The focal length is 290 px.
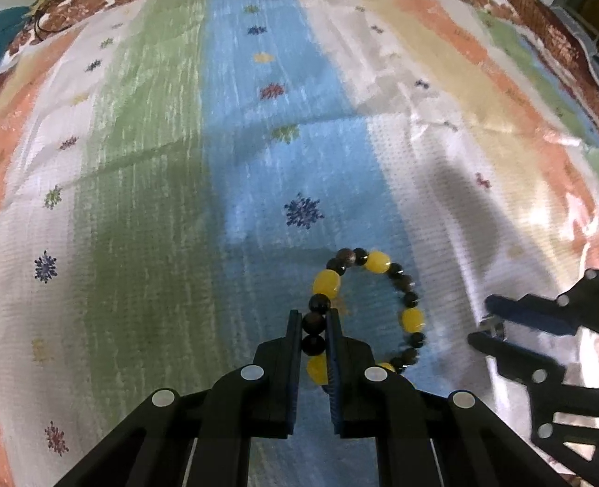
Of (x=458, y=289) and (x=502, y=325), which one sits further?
(x=458, y=289)

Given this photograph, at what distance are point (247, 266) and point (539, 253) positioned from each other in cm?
21.9

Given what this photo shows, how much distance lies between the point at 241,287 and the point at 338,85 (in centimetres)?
18.0

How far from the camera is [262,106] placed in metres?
0.20

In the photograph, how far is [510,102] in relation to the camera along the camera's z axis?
24.6 centimetres

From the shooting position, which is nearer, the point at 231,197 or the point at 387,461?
the point at 387,461

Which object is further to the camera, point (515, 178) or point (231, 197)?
point (515, 178)

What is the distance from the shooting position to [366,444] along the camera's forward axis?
0.12m

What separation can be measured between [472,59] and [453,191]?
28.5cm

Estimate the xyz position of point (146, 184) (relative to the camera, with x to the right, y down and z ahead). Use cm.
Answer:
(-10.3, -4.0, 16.9)

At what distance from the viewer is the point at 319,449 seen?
0.12 meters

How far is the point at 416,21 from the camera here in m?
0.30

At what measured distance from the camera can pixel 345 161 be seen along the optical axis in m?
0.18

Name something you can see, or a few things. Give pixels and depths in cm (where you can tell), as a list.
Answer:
- ring (492, 328)
- striped cloth (167, 175): 17.2 cm

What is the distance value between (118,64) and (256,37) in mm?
152

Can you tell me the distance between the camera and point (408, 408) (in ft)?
0.20

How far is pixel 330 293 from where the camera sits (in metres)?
0.13

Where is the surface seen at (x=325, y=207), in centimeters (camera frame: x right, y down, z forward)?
(1.5, -2.2, 17.1)
